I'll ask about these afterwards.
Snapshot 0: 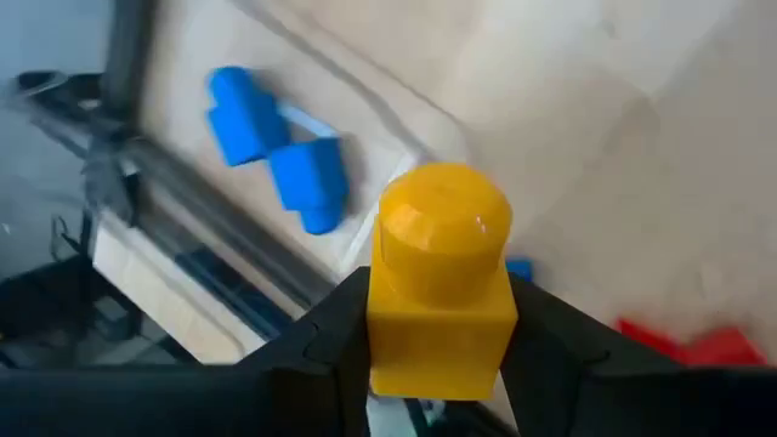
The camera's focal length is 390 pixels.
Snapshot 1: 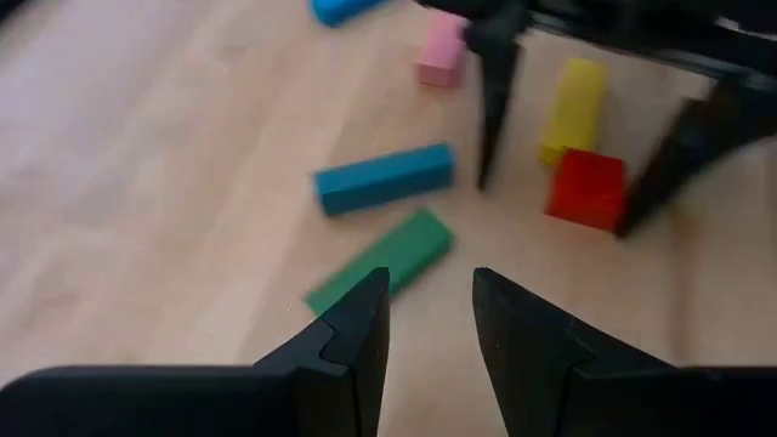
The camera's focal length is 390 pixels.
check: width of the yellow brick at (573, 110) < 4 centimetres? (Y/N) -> Y
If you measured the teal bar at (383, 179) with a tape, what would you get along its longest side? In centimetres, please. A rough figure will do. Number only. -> 7
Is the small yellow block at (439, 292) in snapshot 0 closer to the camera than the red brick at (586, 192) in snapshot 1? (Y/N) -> Y
